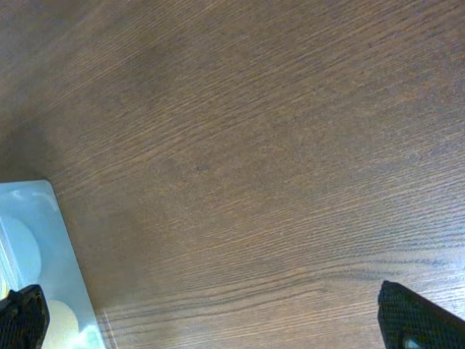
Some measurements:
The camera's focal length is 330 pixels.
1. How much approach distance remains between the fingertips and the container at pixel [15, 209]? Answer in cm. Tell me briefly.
Around 21.6 centimetres forward.
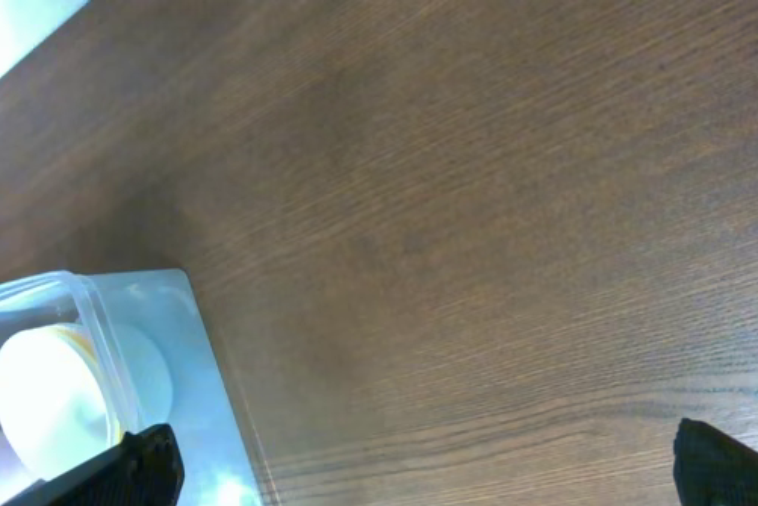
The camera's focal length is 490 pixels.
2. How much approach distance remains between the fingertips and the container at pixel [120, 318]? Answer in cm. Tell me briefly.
Around 20.1 centimetres forward.
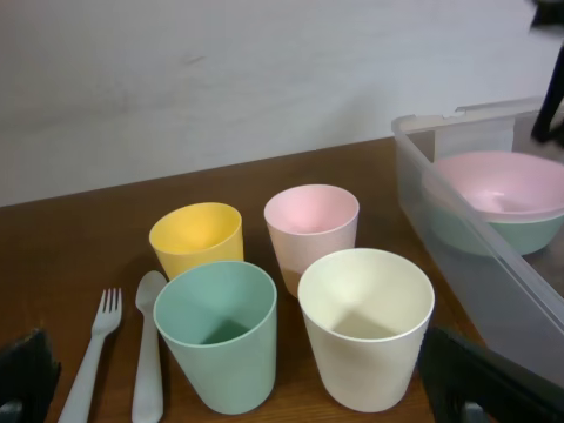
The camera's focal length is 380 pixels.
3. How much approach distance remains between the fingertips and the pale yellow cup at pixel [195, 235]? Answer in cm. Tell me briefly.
Around 23.6 centimetres forward.
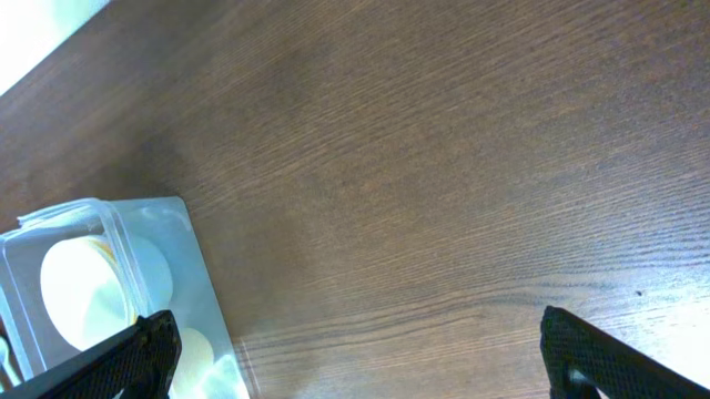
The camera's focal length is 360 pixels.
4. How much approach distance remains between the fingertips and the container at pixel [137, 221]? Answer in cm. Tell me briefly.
Around 21.2 centimetres forward.
